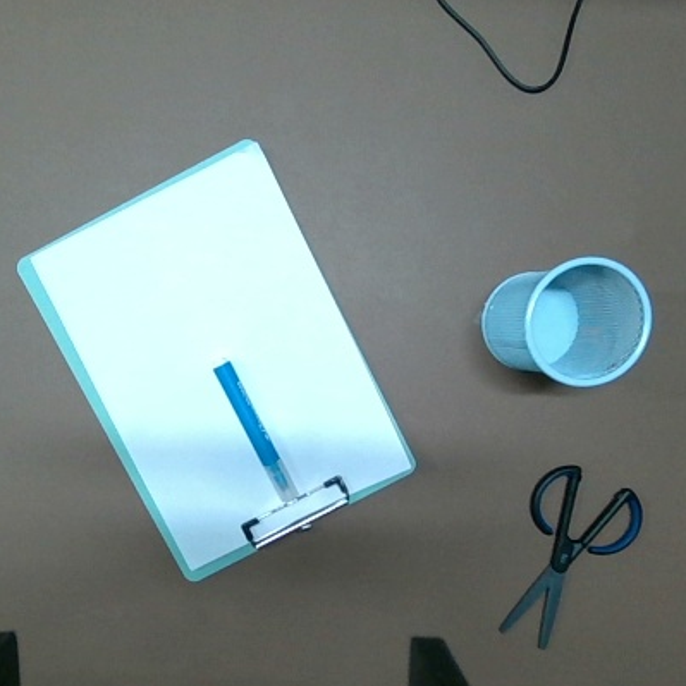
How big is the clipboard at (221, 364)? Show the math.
Actual size ≈ 30.5 cm
Endpoints: (134, 200), (307, 525)
Size in the image = √((307 − 134)² + (525 − 200)²) = 368 px
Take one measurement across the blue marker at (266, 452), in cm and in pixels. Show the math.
Actual size ≈ 13.0 cm
Endpoints: (221, 365), (292, 501)
Size in the image = √((292 − 221)² + (501 − 365)²) = 153 px
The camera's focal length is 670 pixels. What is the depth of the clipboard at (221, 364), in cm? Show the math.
Distance = focal length × actual size ÷ size in the image = 670 × 30.5 ÷ 368 = 55.5 cm
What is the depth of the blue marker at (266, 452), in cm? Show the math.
Distance = focal length × actual size ÷ size in the image = 670 × 13.0 ÷ 153 = 56.9 cm
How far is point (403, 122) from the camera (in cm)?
53.8
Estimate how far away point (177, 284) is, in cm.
55.0
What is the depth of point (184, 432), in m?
0.56
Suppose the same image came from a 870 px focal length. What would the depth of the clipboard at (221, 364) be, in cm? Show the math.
Distance = focal length × actual size ÷ size in the image = 870 × 30.5 ÷ 368 = 72.1 cm
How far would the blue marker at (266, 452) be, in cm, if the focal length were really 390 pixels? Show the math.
Distance = focal length × actual size ÷ size in the image = 390 × 13.0 ÷ 153 = 33.1 cm
